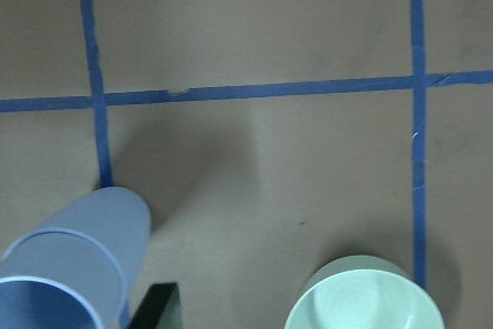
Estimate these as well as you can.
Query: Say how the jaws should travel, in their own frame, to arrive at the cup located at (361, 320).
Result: right: 1.5 inches, then down: 5.9 inches, then forward: 10.4 inches
